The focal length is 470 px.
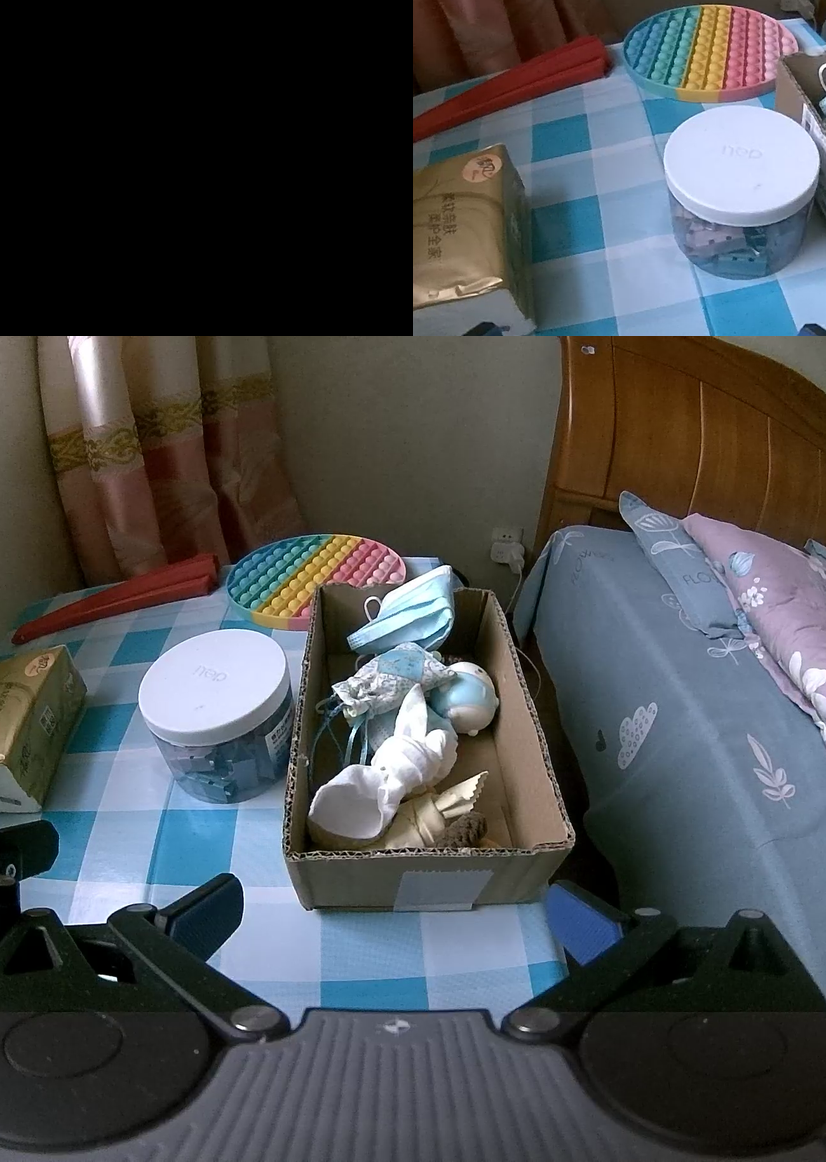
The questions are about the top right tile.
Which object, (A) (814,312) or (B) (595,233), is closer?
(A) (814,312)

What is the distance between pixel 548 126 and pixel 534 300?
0.20 meters

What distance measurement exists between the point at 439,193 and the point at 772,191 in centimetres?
22.8

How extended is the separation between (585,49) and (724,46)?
0.15m

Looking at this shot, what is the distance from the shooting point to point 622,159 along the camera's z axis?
0.41 meters

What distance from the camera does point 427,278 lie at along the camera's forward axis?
268mm

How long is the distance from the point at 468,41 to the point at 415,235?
0.38m

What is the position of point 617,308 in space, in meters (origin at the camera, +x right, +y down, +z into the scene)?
(-0.002, 0.093, 0.303)

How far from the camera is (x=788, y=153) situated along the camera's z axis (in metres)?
0.28

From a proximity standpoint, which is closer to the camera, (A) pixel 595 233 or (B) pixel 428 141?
(A) pixel 595 233

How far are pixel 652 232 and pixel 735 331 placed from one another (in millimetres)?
101

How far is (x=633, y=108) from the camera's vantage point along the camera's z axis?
45.9 centimetres

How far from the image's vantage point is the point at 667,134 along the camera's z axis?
423 mm

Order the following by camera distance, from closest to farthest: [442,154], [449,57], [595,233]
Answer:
1. [595,233]
2. [442,154]
3. [449,57]

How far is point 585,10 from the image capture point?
40.16 inches

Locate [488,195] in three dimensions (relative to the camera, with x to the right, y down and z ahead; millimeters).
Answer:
(-90, 18, 312)

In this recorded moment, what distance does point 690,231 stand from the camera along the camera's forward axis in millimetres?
295

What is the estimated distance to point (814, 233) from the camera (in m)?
0.32

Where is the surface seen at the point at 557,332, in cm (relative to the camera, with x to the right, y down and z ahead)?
(-4.3, 10.8, 29.5)

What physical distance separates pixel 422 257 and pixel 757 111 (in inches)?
9.68

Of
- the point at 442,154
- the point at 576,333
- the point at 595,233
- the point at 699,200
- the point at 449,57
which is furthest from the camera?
the point at 449,57

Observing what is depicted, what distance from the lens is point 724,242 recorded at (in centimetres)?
28.0
